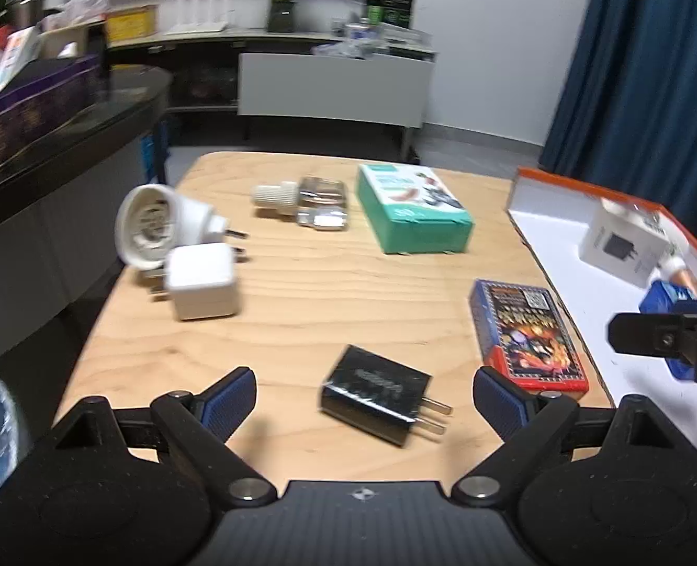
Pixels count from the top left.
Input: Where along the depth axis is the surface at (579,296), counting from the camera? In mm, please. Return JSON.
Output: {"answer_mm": 277}
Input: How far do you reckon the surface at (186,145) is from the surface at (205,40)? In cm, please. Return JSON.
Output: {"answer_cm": 42.9}
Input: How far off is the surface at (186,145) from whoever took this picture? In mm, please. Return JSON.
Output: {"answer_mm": 1357}
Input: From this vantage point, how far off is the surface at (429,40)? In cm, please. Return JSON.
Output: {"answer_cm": 141.1}
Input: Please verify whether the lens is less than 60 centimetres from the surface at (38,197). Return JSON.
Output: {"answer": true}
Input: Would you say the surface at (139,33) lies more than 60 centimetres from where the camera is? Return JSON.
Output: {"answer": true}
